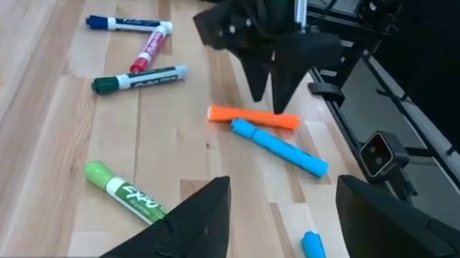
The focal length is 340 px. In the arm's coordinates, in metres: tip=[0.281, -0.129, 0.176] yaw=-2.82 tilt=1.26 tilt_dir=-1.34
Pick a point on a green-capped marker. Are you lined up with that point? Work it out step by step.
Green-capped marker: pixel (139, 203)
Spot straight below the gripper: below the picture
Error right in the picture ~ -0.069 m
Error up in the picture ~ 0.110 m
Picture right, in the arm's axes = (cos(yaw), sin(yaw)) = (cos(-2.82), sin(-2.82)) = (-0.949, -0.316)
Picture up, in the arm's axes = (-sin(yaw), cos(yaw)) = (0.316, -0.949)
Move = error right * picture right + error up * picture up = -0.069 * (-0.949, -0.316) + 0.110 * (0.316, -0.949) = (0.100, -0.083) m
New position = tip + move = (0.281, -0.129) + (0.100, -0.083) = (0.381, -0.212) m
Length of the move = sqrt(0.100**2 + (-0.083)**2) = 0.130 m
Lined up (within 0.02 m)? 0.130 >= 0.02, so no
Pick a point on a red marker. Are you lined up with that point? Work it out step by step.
Red marker: pixel (155, 42)
Spot straight below the gripper: below the picture
Error right in the picture ~ -0.118 m
Error up in the picture ~ 0.373 m
Picture right, in the arm's axes = (cos(yaw), sin(yaw)) = (cos(-2.82), sin(-2.82)) = (-0.949, -0.316)
Picture up, in the arm's axes = (-sin(yaw), cos(yaw)) = (0.316, -0.949)
Move = error right * picture right + error up * picture up = -0.118 * (-0.949, -0.316) + 0.373 * (0.316, -0.949) = (0.230, -0.317) m
New position = tip + move = (0.281, -0.129) + (0.230, -0.317) = (0.511, -0.446) m
Length of the move = sqrt(0.230**2 + (-0.317)**2) = 0.392 m
Lined up (within 0.02 m)? 0.392 >= 0.02, so no
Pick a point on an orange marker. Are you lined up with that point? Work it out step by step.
Orange marker: pixel (220, 113)
Spot straight below the gripper: below the picture
Error right in the picture ~ -0.013 m
Error up in the picture ~ 0.261 m
Picture right, in the arm's axes = (cos(yaw), sin(yaw)) = (cos(-2.82), sin(-2.82)) = (-0.949, -0.316)
Picture up, in the arm's axes = (-sin(yaw), cos(yaw)) = (0.316, -0.949)
Move = error right * picture right + error up * picture up = -0.013 * (-0.949, -0.316) + 0.261 * (0.316, -0.949) = (0.095, -0.244) m
New position = tip + move = (0.281, -0.129) + (0.095, -0.244) = (0.376, -0.373) m
Length of the move = sqrt(0.095**2 + (-0.244)**2) = 0.262 m
Lined up (within 0.02 m)? 0.262 >= 0.02, so no
